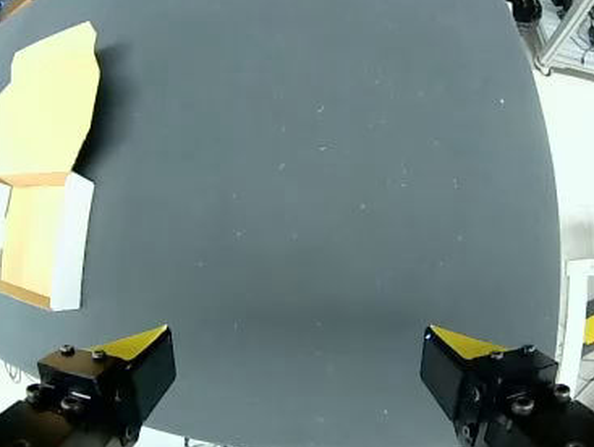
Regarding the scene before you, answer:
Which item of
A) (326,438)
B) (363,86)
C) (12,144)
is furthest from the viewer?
(12,144)

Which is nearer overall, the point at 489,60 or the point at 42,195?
the point at 489,60

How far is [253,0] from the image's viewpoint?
1.075ft

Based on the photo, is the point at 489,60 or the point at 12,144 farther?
the point at 12,144

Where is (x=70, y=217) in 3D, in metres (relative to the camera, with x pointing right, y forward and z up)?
(-0.236, 0.299, 0.005)

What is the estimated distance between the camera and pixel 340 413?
0.25 meters

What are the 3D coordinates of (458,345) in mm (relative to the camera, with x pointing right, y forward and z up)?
(48, 89, -37)

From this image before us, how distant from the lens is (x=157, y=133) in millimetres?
321

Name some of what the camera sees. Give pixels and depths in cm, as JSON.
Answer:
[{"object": "box", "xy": [41, 174], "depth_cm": 31.1}]

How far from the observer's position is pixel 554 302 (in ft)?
0.76

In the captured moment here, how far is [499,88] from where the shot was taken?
0.870 ft

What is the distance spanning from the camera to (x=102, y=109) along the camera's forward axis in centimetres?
34.4

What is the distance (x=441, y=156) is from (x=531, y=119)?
0.11 metres

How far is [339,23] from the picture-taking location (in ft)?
1.00

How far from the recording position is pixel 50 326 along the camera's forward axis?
0.32 metres

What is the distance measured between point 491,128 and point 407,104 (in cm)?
8.1

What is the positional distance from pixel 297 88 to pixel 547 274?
28.5cm

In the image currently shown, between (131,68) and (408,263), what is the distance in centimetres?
37.0
